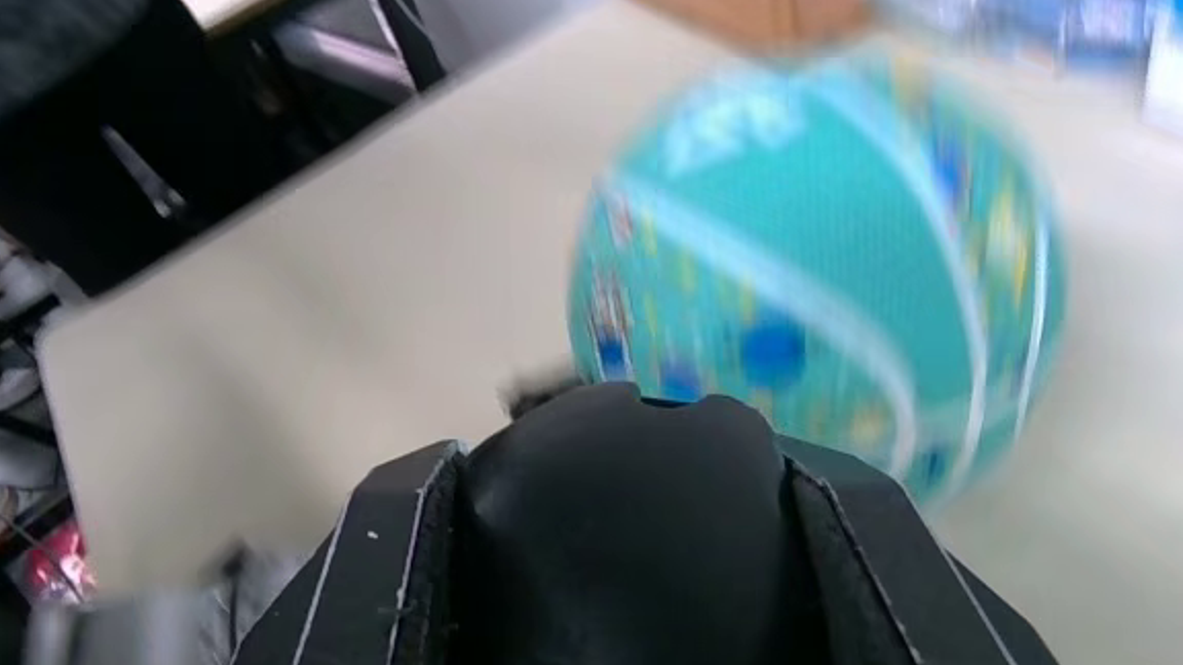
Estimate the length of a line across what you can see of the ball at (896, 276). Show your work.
Actual size ≈ 15.8 cm
Endpoints: (607, 172), (1058, 334)
Apparent size = sqrt((1058 - 607)^2 + (334 - 172)^2) = 479 px
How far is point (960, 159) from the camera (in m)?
0.236
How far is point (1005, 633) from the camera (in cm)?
6.1
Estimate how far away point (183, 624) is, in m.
0.288
